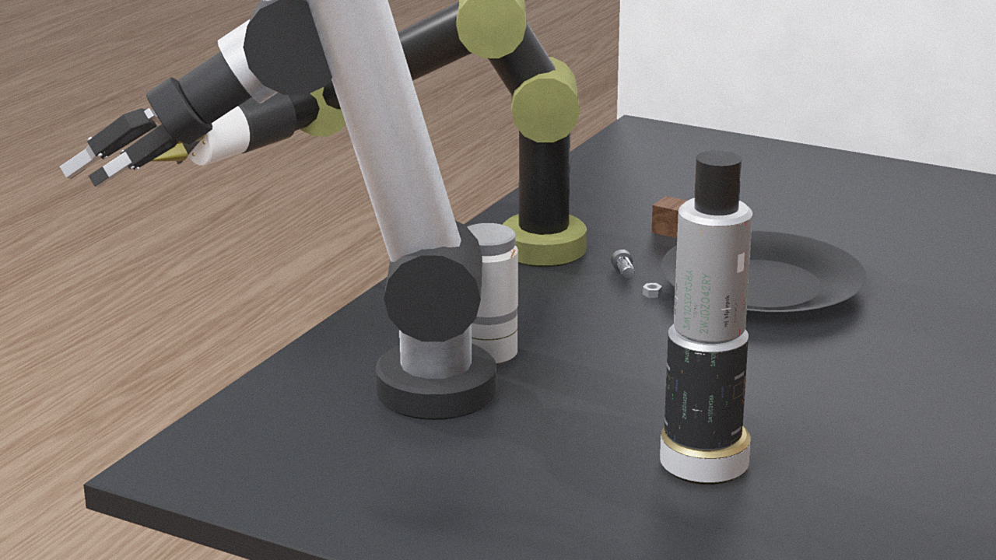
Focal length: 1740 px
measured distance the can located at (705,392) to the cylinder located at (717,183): 0.7 feet
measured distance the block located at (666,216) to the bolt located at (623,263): 0.5 feet
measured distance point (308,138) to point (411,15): 4.2 feet
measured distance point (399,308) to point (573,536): 1.0 feet
